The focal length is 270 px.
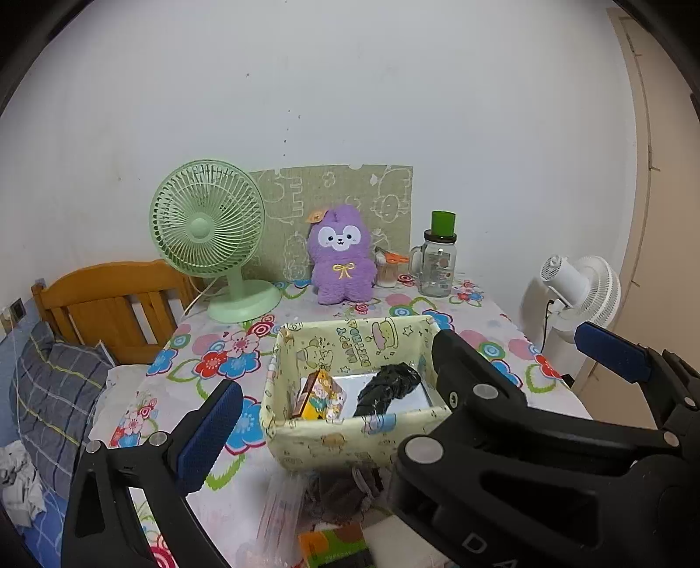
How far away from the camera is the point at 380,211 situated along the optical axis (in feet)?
2.05

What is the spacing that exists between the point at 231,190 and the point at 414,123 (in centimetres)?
44.7

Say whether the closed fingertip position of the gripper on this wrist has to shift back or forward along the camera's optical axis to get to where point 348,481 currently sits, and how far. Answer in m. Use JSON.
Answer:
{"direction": "forward", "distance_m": 0.081}

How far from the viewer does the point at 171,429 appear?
0.28 metres

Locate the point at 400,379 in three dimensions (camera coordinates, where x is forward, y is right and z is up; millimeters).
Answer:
(320, 59, -91)

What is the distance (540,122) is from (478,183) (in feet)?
1.06

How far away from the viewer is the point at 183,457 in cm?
6.2

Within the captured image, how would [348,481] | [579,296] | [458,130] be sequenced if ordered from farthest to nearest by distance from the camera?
[579,296], [458,130], [348,481]

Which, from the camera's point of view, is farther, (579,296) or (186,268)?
(579,296)

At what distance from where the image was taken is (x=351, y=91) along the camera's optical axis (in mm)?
470

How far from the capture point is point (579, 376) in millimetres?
1021

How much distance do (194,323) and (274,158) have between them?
410 millimetres

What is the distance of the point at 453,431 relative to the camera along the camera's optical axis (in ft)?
0.19

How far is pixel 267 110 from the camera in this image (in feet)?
1.55

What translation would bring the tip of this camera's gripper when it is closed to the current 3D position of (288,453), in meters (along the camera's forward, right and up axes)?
(0.083, -0.058, -0.099)

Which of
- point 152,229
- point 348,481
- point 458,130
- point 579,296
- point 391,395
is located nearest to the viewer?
point 348,481

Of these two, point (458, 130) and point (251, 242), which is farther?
point (458, 130)

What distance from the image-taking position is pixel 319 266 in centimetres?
55.7

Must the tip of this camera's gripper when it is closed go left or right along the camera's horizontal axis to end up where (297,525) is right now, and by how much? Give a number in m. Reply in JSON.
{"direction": "left", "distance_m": 0.050}

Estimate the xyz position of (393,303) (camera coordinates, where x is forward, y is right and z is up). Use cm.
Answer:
(56.5, 8.6, 0.4)

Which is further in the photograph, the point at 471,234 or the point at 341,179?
the point at 471,234

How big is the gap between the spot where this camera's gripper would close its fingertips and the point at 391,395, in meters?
0.20

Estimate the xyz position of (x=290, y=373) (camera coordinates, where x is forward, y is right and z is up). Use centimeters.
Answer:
(31.2, -7.5, -8.3)

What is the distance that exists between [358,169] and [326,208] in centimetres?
12.1

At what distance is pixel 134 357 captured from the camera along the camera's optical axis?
2.320 ft

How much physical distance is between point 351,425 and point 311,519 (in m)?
0.12

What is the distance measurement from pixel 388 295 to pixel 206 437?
1.769 ft
